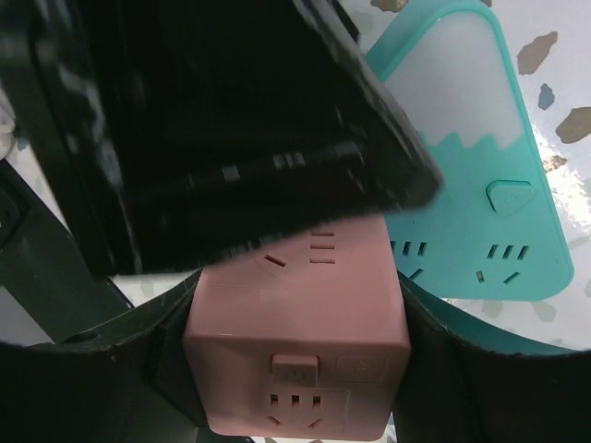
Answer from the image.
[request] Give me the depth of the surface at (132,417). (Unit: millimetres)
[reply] 70
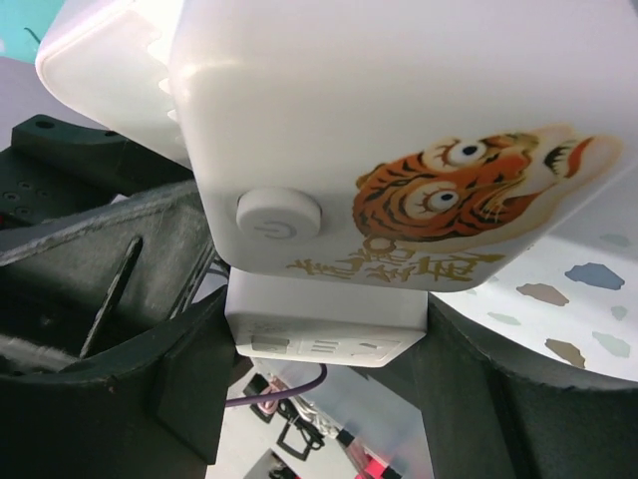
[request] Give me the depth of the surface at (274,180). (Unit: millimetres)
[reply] 60
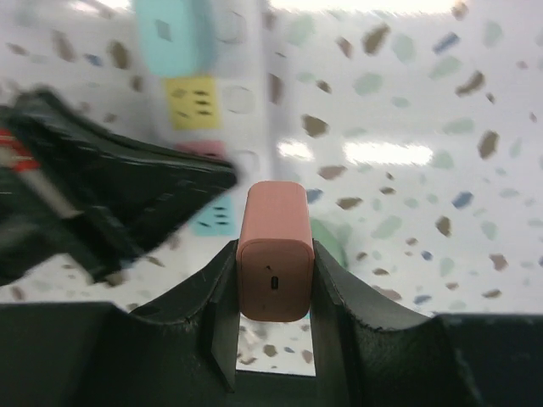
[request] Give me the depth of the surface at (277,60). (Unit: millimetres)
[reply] 229
